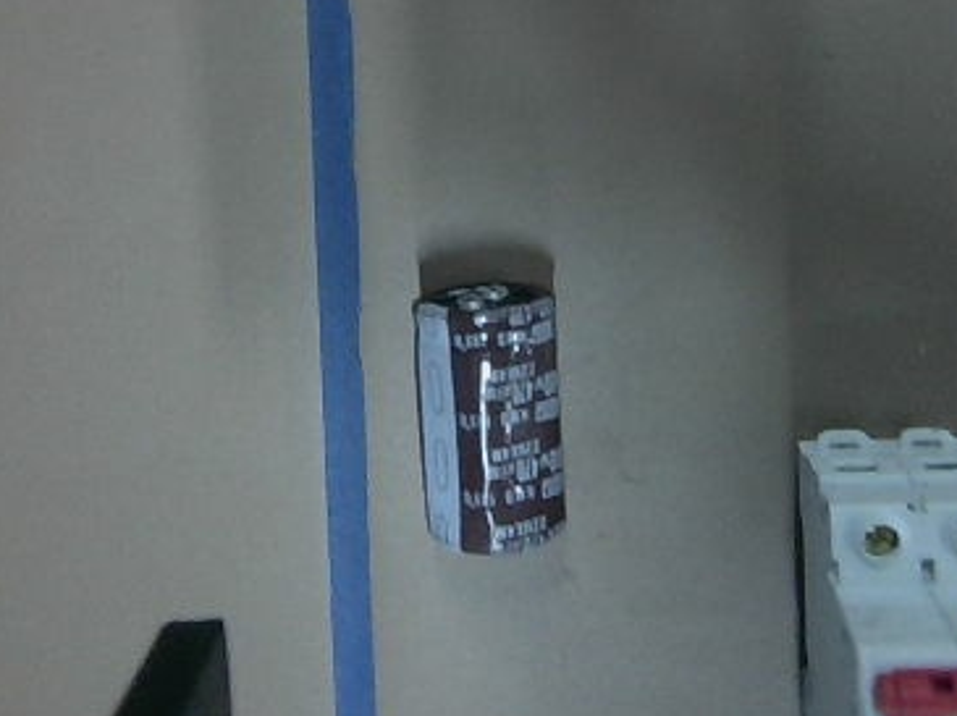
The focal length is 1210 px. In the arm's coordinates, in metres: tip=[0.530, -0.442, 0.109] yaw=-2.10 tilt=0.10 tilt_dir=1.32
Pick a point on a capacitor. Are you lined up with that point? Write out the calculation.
Capacitor: at (491, 426)
Where the gripper would land: (598, 398)
Offset right in the picture ≈ -0.020 m
Offset up in the picture ≈ 0.003 m
Picture right, in the arm's axes = (cos(yaw), sin(yaw)) = (cos(-2.10), sin(-2.10)) = (-0.505, -0.863)
Picture up, in the arm's axes = (-sin(yaw), cos(yaw)) = (0.863, -0.505)
Move = offset right · picture right + offset up · picture up = -0.020 · (-0.505, -0.863) + 0.003 · (0.863, -0.505) = (0.013, 0.016) m
Target = tip + move = (0.530, -0.442) + (0.013, 0.016) = (0.543, -0.426) m
Distance to move = √(0.013² + 0.016²) = 0.021 m
Lined up (within 0.02 m)? 0.021 ≥ 0.02, so no
